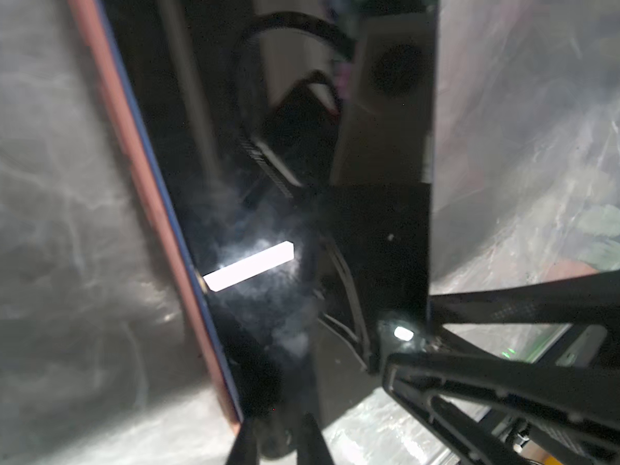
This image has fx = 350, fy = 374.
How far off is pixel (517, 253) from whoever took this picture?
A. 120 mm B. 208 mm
B
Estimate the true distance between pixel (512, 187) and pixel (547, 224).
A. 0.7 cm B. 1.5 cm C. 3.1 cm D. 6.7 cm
D
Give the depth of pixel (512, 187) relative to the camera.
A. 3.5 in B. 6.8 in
B
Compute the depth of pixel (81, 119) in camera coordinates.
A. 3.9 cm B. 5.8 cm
B
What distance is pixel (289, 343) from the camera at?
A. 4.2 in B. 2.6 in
A
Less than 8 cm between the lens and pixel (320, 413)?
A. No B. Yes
A
